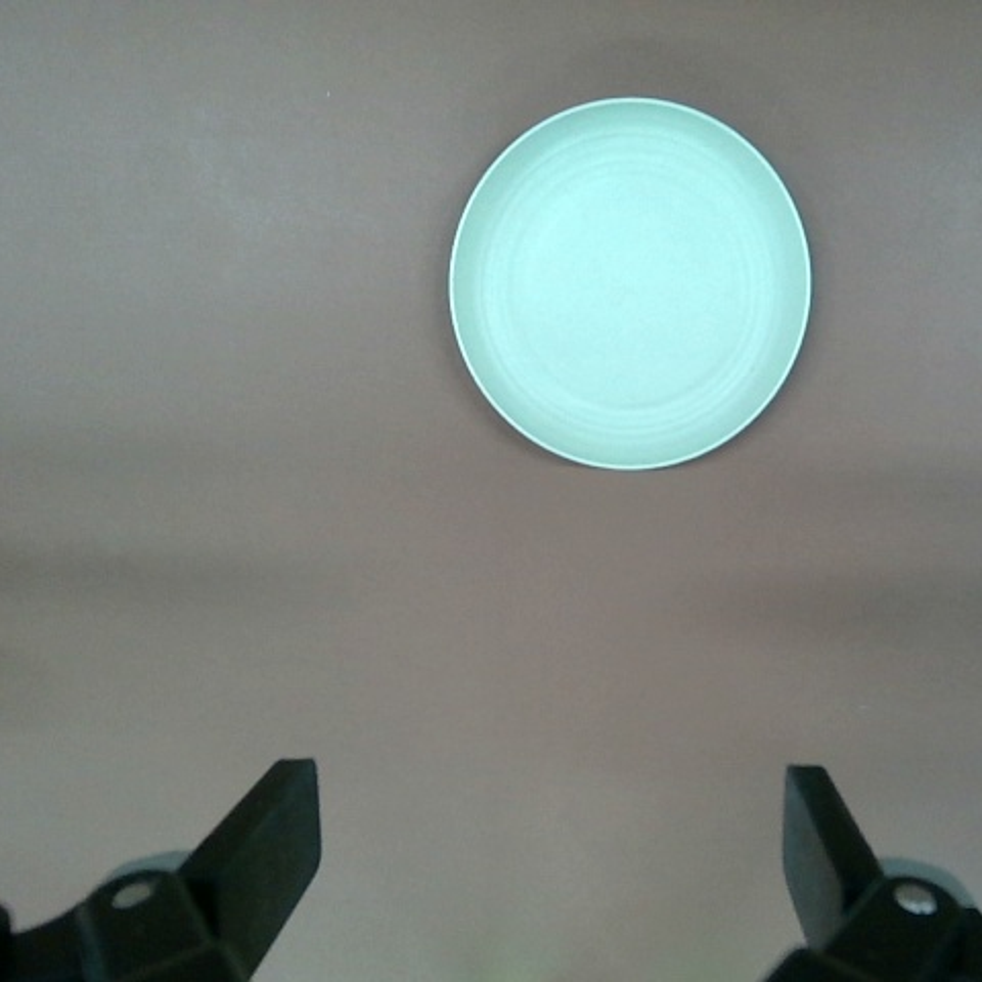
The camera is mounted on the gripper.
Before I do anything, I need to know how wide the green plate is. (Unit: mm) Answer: ~225 millimeters
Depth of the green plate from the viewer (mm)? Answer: ~511 millimeters
